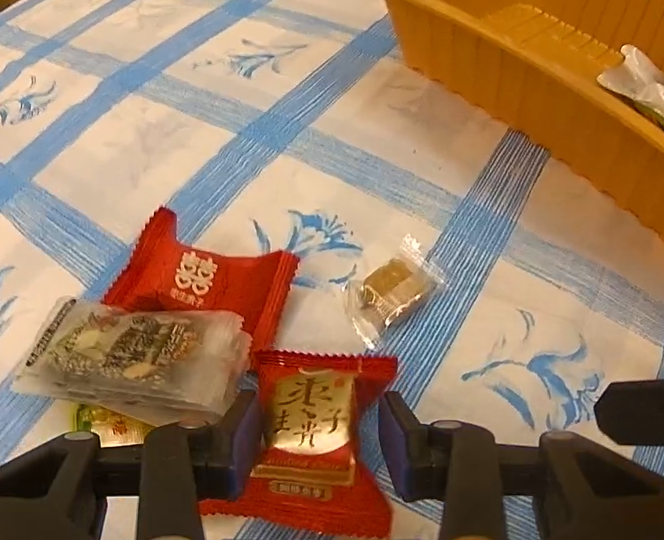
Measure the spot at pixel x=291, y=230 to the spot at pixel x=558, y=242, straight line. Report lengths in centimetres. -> around 12.6 cm
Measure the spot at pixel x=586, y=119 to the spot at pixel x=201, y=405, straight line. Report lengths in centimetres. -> around 20.4 cm
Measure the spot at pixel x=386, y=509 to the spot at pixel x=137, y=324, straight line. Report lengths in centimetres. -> around 10.7 cm
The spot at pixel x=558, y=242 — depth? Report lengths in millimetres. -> around 229 mm
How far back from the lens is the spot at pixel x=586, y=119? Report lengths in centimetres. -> around 21.4 cm
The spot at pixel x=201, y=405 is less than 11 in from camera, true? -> yes
